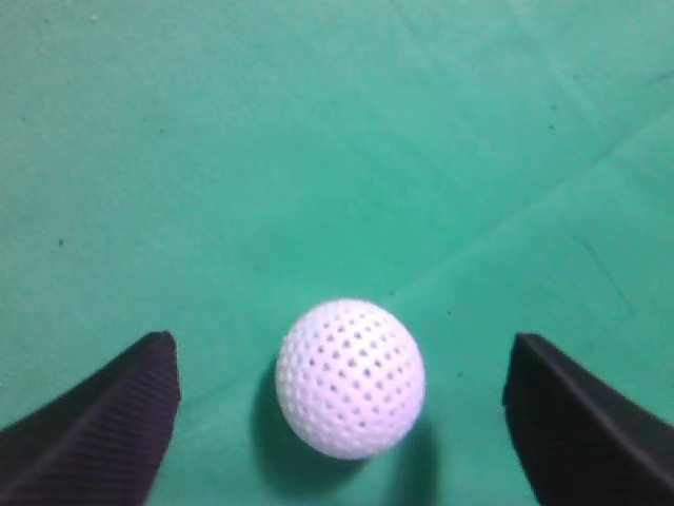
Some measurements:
1. How wide must the gripper open to fit around the ball at (x=352, y=376) (centimeters)? No need to be exact. Return JSON.
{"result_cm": 4}
2. Give me the range from the camera to the ball at (x=352, y=376). Use centimeters. No need to be exact. Return JSON.
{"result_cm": 12}
